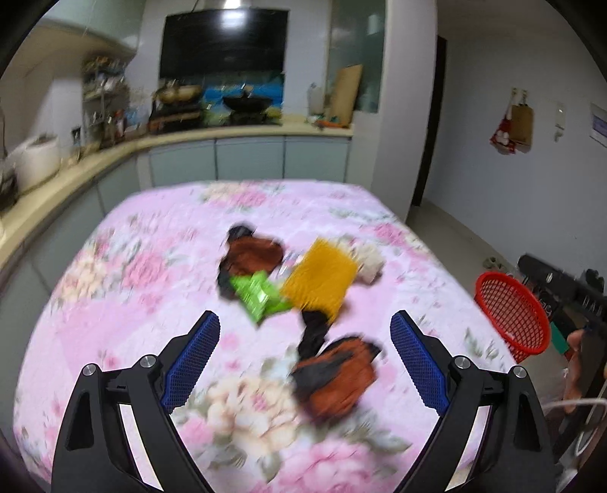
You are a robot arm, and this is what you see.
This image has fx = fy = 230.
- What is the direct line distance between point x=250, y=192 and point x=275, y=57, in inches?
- 52.1 in
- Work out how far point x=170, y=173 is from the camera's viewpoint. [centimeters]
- 101.7 cm
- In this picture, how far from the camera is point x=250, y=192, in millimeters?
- 509 mm
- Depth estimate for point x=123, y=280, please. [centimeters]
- 25.9 cm
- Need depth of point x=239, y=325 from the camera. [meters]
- 0.234 m
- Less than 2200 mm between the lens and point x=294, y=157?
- yes
